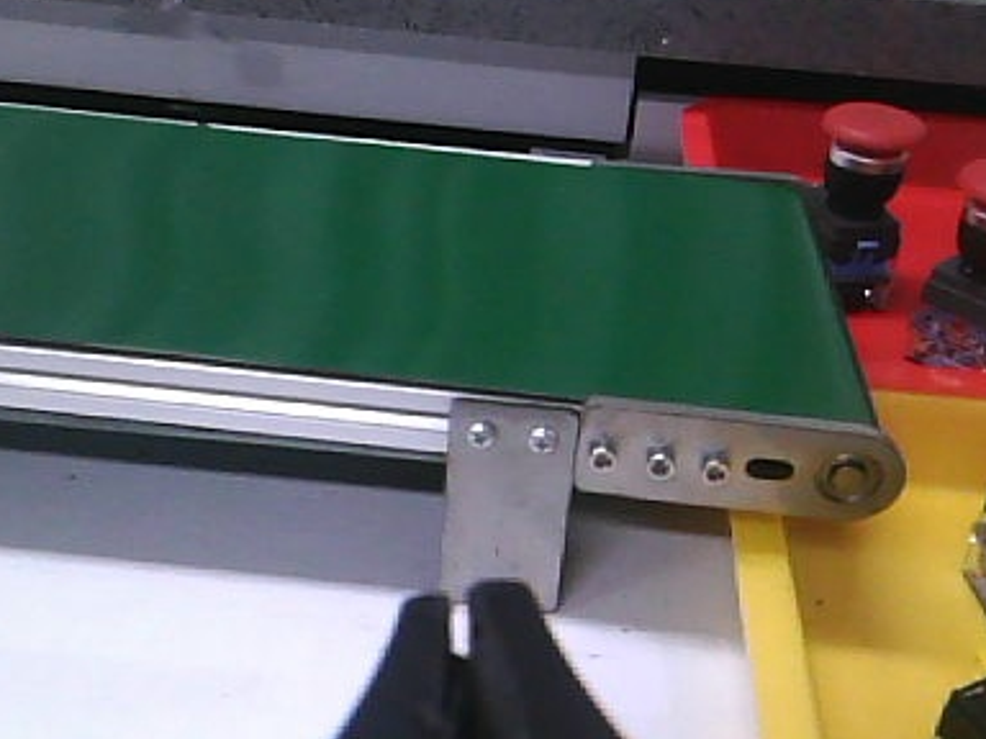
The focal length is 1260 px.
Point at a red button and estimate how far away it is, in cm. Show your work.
Position in the image: (876, 129)
Endpoints: (825, 130), (925, 130)
Size in pixels = 925 - 825 = 100 px
Actual size: about 3.6 cm
Distance from the camera = focal length * actual size / size in pixels = 1260 * 3.6 / 100 = 45.4 cm
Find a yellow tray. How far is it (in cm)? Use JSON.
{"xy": [864, 627], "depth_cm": 35.4}
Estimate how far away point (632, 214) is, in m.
0.42
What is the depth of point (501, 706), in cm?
8.9
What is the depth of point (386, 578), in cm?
36.3
